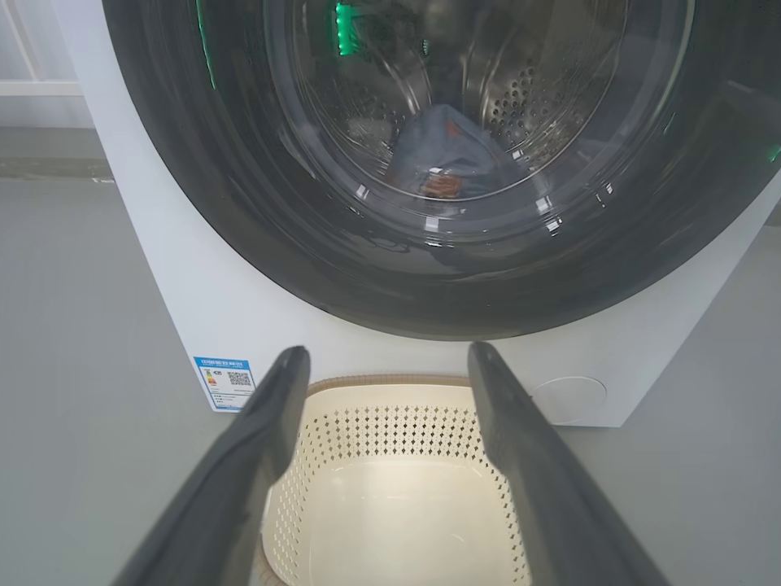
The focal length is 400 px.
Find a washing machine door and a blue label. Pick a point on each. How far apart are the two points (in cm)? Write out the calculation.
Washing machine door: at (271, 204), depth ≈ 31.9 cm
Blue label: at (224, 381), depth ≈ 50.5 cm
Difference in the image plane ≈ 22.2 cm
Depth difference = 50.5 − 31.9 = 18.6 cm
Distance = √(difference in the image plane² + depth difference²) = √(22.2² + 18.6²) = 29.0 cm
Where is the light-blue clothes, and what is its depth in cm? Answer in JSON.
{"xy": [440, 155], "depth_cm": 44.1}
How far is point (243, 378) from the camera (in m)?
0.498
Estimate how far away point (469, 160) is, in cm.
44.2
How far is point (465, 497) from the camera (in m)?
0.485
